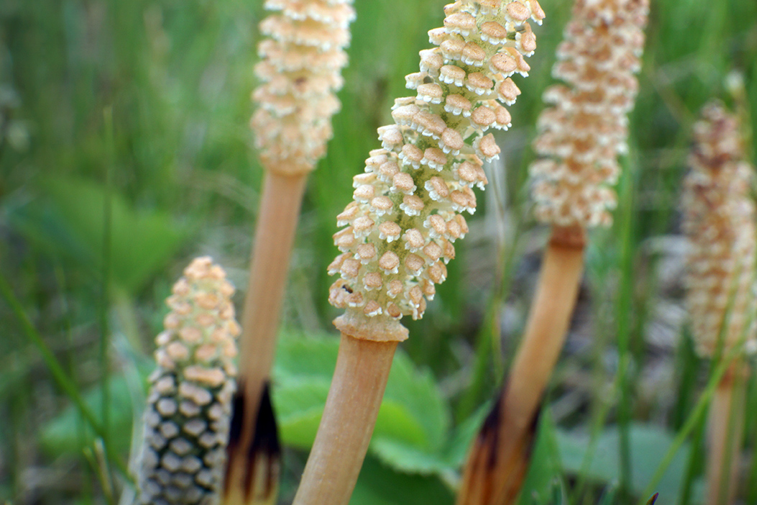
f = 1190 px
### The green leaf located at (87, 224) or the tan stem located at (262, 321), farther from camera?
green leaf

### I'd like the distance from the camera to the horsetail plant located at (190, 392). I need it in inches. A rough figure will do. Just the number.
4

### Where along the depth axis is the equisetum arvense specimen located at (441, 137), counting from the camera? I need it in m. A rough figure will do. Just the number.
0.08

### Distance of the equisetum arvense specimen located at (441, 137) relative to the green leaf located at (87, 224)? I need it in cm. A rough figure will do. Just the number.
10

